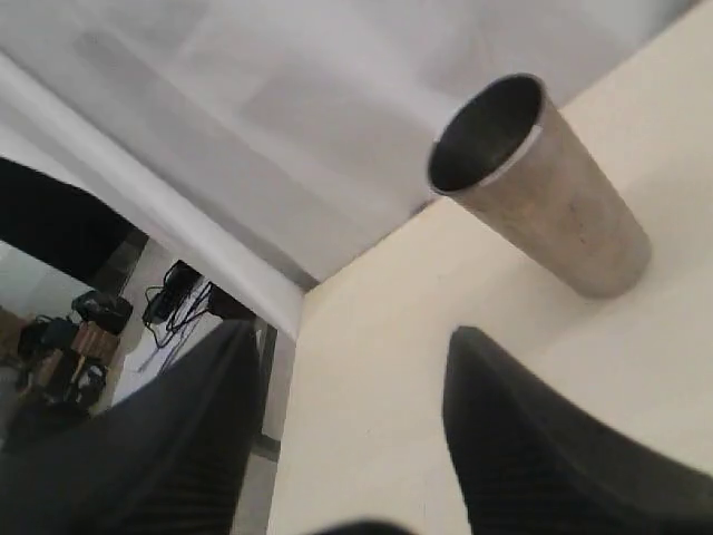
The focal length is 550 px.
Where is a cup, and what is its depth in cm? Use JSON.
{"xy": [540, 183], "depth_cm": 30.1}
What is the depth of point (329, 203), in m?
0.607
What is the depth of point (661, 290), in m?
0.362
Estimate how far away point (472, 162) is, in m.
0.367
